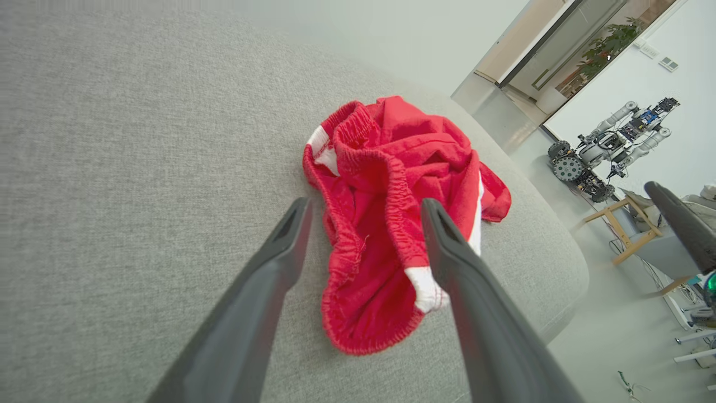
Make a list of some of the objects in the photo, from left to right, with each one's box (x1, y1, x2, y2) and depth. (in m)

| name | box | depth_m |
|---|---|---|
| red cloth garment | [303, 97, 511, 355] | 0.157 |
| wheeled robot | [548, 98, 680, 203] | 2.182 |
| green potted plant | [557, 17, 646, 97] | 3.737 |
| wooden chair | [584, 196, 693, 295] | 1.578 |

